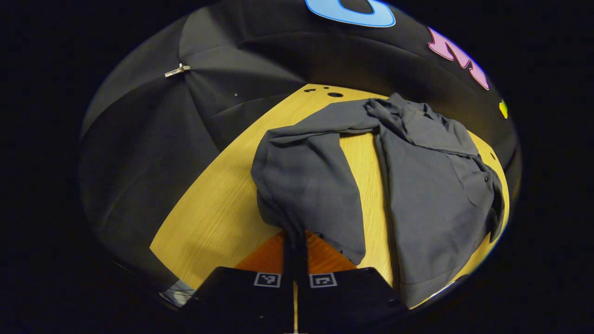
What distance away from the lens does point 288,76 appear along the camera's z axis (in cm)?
48.0

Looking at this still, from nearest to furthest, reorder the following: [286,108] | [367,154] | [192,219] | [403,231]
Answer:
1. [403,231]
2. [192,219]
3. [367,154]
4. [286,108]

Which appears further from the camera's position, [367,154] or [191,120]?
[191,120]

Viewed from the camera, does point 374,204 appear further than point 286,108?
No

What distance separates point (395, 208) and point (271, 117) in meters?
0.315

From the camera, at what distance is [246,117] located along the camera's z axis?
0.552 m

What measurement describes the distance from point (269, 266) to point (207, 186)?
0.548 ft

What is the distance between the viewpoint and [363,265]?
0.113 m

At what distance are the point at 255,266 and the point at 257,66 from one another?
2.122 feet

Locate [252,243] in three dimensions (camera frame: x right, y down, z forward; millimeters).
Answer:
(-47, 86, 134)

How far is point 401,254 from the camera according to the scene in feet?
0.352

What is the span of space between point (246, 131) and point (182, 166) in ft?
1.254

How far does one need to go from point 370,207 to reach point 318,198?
6.9 centimetres

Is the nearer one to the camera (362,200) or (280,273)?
(280,273)

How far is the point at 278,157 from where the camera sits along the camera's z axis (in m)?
0.208

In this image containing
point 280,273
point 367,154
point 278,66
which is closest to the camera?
point 280,273

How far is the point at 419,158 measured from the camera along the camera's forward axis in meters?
0.200

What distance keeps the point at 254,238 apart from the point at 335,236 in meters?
0.084

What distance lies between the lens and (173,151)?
39.7 cm

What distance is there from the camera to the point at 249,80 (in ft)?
1.494

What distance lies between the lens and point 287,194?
0.168m

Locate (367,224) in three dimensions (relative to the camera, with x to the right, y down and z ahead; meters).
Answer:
(0.081, 0.070, 0.147)

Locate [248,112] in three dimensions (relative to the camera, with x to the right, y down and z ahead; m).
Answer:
(-0.202, -0.273, 0.546)
